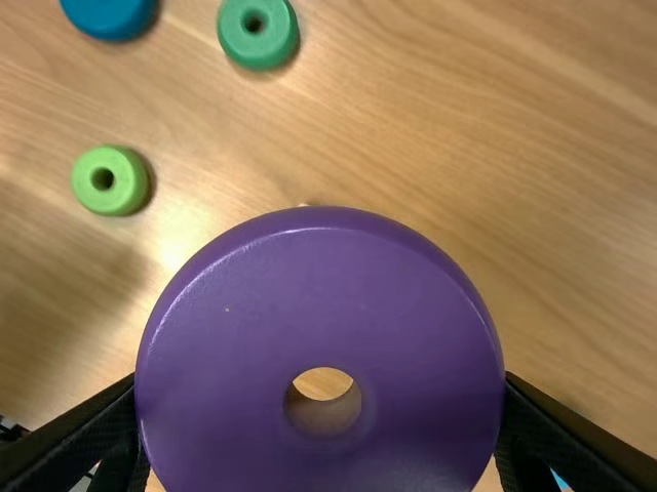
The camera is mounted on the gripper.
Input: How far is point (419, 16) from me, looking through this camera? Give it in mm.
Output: 295 mm
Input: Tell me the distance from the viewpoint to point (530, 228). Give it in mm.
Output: 306 mm
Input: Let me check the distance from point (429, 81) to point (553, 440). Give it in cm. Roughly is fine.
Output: 28 cm
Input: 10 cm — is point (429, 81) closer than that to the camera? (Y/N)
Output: N
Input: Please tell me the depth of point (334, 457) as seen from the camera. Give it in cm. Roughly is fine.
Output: 8 cm
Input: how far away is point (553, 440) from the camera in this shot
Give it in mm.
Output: 65 mm
